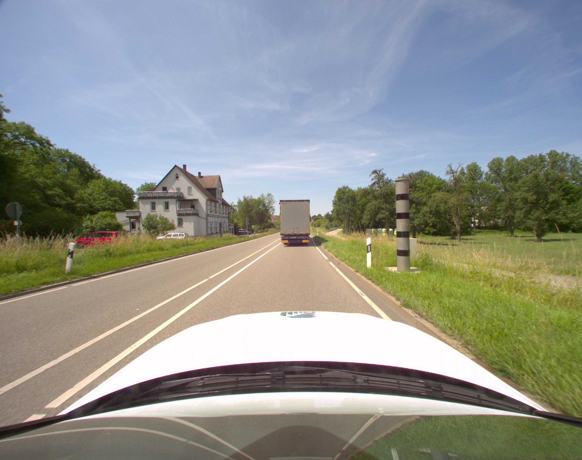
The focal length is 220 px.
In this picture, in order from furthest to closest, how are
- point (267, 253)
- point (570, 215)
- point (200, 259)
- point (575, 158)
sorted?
point (575, 158)
point (570, 215)
point (267, 253)
point (200, 259)

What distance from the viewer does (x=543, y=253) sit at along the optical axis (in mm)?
20555

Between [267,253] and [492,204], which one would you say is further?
[492,204]

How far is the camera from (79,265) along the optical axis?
25.2ft

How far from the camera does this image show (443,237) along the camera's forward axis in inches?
2118

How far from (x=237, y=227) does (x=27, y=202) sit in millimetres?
40621

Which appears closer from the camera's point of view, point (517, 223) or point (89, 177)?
point (517, 223)

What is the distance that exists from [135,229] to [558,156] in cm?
11242

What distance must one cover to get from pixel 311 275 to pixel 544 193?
54.7 meters

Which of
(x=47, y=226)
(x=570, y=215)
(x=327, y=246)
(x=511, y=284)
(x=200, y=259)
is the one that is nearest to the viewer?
(x=511, y=284)

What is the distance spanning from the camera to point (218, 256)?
40.9 ft

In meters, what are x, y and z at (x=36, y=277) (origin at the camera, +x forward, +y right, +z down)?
(6.24, -7.41, 1.38)

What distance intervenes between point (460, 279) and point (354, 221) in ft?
189

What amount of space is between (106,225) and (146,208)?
58.0 feet

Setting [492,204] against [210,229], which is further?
[492,204]

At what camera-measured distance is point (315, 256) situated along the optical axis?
40.1ft

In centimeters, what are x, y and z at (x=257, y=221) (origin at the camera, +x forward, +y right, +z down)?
(7937, -1353, -269)

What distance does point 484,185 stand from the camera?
6470 centimetres

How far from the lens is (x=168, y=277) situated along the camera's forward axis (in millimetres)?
7232

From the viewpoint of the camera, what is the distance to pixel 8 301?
485 centimetres

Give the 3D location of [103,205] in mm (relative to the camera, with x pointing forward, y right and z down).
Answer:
(49279, -43290, -5190)

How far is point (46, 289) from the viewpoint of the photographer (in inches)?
228

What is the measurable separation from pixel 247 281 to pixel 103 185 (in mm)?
80497
